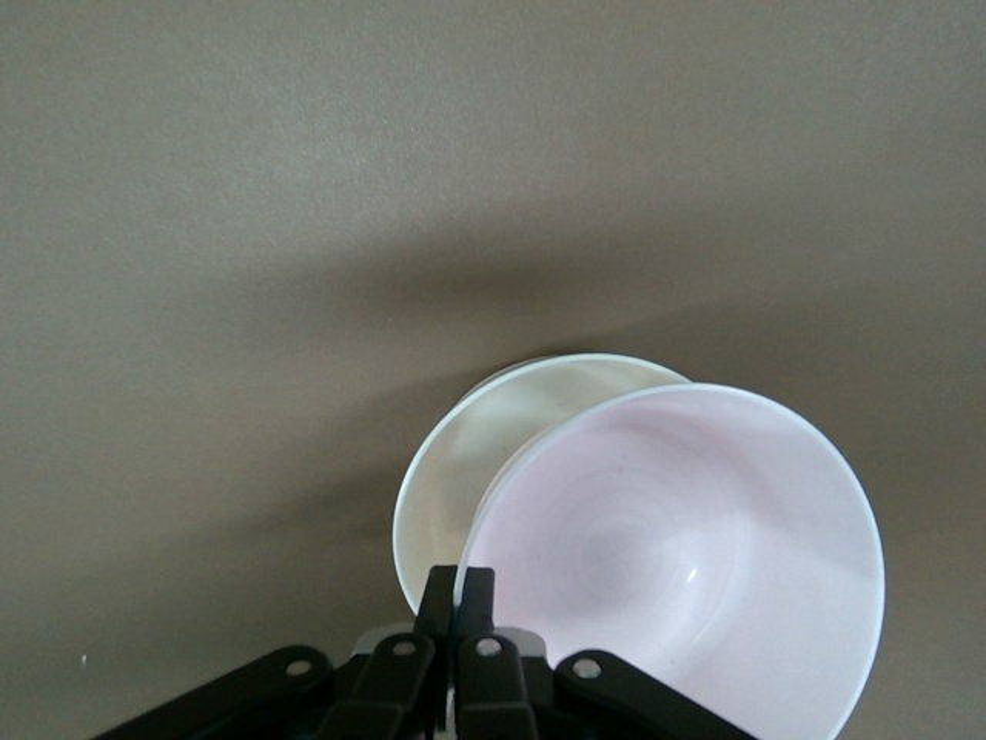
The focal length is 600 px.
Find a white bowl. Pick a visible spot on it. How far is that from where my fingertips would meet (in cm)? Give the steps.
Where the fingertips would meet: pixel (460, 602), depth ≈ 16.4 cm
White bowl: pixel (495, 440), depth ≈ 21.5 cm
Forward = object depth − fingertip depth = 21.5 − 16.4 = 5.1 cm
Right of the fingertips ≈ 0.9 cm
Down from the fingertips ≈ -3.9 cm
Distance = √(forward² + right² + down²) = √(5.1² + 0.9² + (-3.9)²) = 6.5 cm
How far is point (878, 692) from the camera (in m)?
0.29
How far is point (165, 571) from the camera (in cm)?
22.4
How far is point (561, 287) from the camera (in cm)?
21.2
